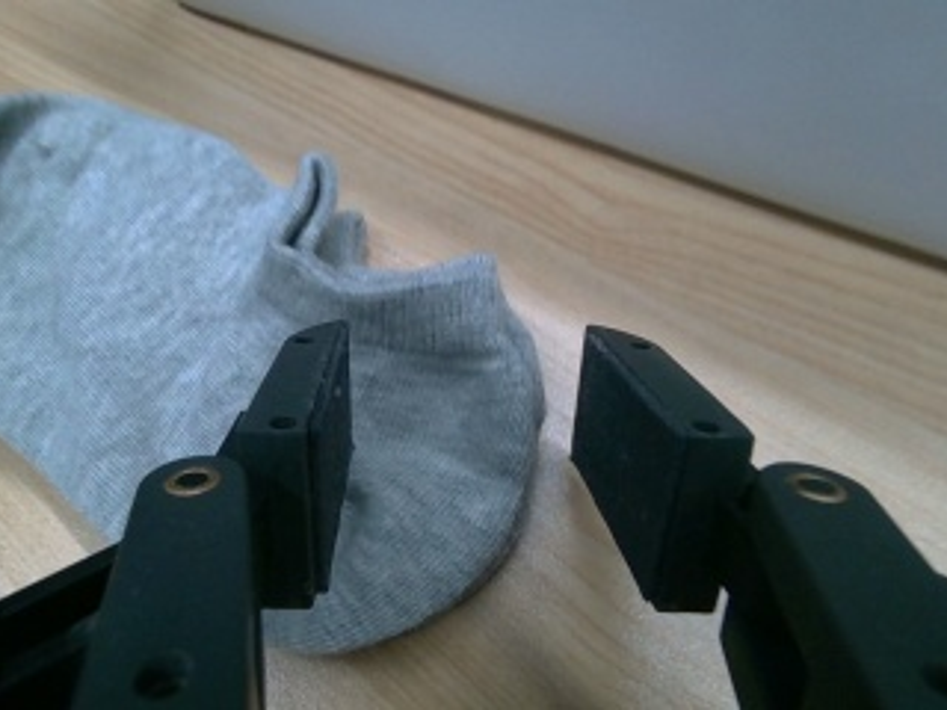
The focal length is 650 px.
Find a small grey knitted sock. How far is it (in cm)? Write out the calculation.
Location: (102, 288)
Edges: (101, 525), (324, 158)
Apparent size = √((324 − 101)² + (525 − 158)²) = 429 px
Physical size ≈ 8.4 cm
Distance = focal length × physical size ÷ apparent size = 650 × 8.4 ÷ 429 = 12.7 cm
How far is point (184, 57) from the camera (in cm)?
20.0
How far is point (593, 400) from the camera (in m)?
0.091
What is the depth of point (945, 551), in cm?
9.9
